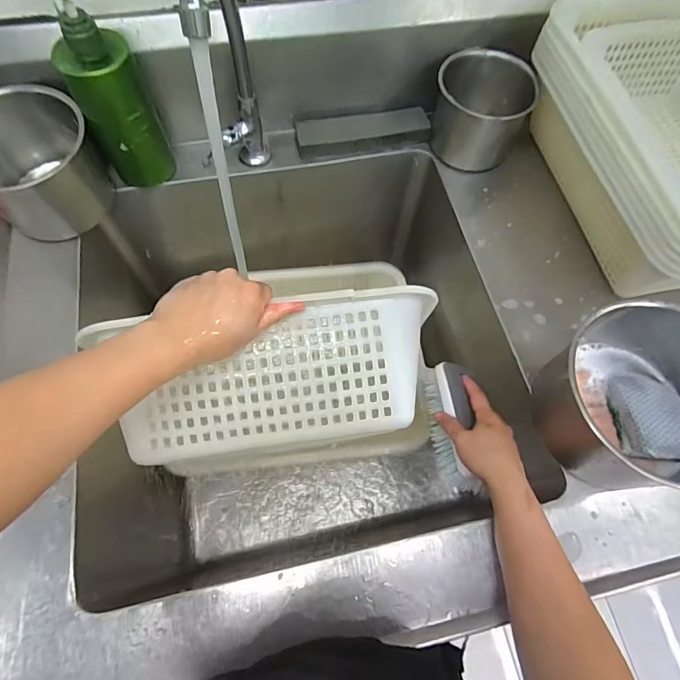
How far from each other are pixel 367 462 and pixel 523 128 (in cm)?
63.0

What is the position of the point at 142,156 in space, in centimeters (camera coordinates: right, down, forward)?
(-25.9, -24.1, 54.9)

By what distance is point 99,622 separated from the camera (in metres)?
0.391

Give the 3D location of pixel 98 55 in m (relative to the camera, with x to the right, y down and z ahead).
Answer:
(-0.263, -0.309, 0.455)

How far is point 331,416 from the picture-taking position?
37.8 centimetres

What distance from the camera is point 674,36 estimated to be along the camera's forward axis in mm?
578

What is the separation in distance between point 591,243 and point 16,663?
0.787 meters

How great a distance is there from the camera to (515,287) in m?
0.553

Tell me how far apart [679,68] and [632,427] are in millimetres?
545

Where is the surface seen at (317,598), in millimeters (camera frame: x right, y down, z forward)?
(-21, 248, 402)

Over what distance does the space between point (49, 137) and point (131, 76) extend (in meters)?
0.155

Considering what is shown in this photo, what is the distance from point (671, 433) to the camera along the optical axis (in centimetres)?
40.6

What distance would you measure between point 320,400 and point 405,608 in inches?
8.55

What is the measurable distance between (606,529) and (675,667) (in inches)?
52.54

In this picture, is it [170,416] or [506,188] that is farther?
[506,188]

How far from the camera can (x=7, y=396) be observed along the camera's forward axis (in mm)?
227

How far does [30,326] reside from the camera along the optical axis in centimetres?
53.0

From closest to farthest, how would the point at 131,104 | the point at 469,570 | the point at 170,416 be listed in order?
the point at 170,416 < the point at 469,570 < the point at 131,104

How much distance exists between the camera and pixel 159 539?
634 mm

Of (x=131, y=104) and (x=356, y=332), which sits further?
(x=131, y=104)

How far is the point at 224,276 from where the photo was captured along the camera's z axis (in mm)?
341

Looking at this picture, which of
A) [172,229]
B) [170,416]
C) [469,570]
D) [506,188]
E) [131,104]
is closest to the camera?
[170,416]
